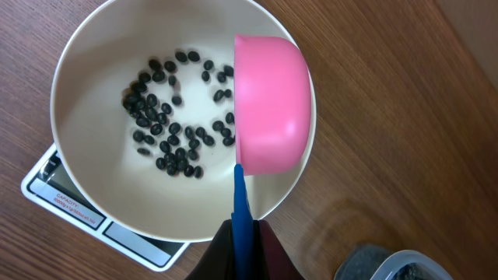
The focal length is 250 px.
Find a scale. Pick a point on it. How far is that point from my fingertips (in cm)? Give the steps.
Where the fingertips would meet: at (245, 232), depth ~ 9.5 cm
Scale: at (49, 189), depth ~ 21.5 cm
Ahead = object depth - fingertip depth = 21.5 - 9.5 = 12.0 cm
Right of the fingertips ~ -16.9 cm
Down from the fingertips ~ 0.8 cm
Distance = sqrt(ahead**2 + right**2 + down**2) = sqrt(12.0**2 + (-16.9)**2 + 0.8**2) = 20.7 cm
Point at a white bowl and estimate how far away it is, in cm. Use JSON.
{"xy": [173, 209], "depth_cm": 19.3}
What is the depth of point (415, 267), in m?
0.280
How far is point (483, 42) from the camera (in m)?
0.346
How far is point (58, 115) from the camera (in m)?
0.142
